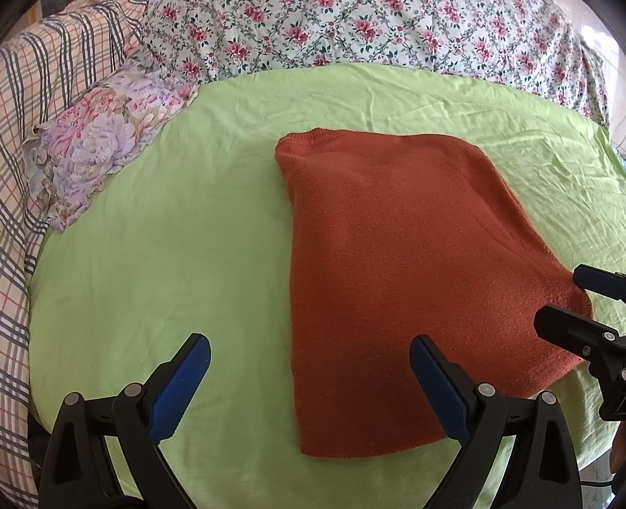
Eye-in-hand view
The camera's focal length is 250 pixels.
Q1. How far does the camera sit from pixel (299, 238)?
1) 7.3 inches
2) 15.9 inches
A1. 1

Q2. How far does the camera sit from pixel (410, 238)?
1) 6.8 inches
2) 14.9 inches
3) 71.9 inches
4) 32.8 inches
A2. 1

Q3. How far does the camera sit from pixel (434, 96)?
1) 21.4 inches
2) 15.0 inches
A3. 2

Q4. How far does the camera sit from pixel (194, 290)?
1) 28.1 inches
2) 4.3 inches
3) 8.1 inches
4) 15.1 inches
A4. 3

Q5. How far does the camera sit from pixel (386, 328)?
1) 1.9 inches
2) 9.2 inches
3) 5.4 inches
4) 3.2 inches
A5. 3

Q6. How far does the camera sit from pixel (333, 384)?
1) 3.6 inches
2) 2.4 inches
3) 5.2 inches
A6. 3

